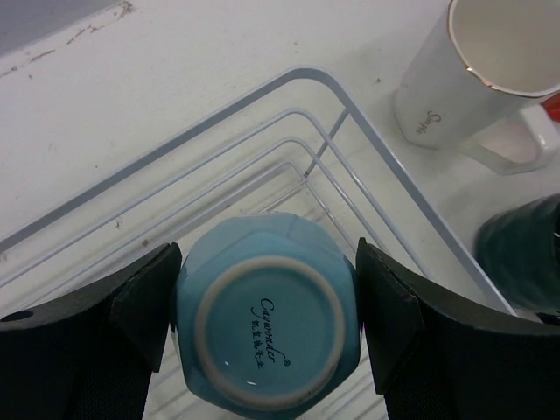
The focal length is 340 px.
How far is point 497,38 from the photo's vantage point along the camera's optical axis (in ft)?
0.738

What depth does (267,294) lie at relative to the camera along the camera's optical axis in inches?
4.35

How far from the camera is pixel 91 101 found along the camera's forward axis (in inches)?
11.52

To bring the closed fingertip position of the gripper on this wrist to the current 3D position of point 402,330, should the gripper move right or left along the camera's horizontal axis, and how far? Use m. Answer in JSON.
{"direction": "right", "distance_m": 0.041}

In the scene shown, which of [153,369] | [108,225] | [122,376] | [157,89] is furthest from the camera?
[157,89]

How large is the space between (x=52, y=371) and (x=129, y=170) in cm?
12.4

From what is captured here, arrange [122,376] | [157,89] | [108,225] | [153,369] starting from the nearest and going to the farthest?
[122,376]
[153,369]
[108,225]
[157,89]

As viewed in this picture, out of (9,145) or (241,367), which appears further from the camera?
(9,145)

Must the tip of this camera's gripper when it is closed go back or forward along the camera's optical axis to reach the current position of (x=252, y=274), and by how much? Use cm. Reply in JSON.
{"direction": "back", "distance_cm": 4.0}

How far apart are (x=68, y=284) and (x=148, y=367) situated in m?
0.188

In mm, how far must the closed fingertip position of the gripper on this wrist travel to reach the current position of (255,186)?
144

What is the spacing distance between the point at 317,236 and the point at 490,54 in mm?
203

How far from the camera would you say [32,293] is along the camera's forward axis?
0.258 m

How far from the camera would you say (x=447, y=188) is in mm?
292

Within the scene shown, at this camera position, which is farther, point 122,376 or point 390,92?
point 390,92

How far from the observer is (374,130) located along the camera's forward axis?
0.559 ft

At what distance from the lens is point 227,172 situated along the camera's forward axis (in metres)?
0.285

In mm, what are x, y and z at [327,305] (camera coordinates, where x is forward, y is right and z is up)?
(112, 14, -30)

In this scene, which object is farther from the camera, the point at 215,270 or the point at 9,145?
the point at 9,145

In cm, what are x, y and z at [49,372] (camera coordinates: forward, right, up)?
(7.0, -4.9, -3.3)

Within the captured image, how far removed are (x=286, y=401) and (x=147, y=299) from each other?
0.057 m

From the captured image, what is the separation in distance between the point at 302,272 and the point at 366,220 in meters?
0.184

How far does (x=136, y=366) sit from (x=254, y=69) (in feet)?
0.875

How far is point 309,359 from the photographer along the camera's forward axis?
10.9 centimetres

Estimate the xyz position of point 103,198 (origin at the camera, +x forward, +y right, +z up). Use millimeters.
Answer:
(275, -148, 12)

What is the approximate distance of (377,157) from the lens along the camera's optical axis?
294mm

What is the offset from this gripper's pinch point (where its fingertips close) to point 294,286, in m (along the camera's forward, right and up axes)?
(-0.038, 0.011, 0.001)
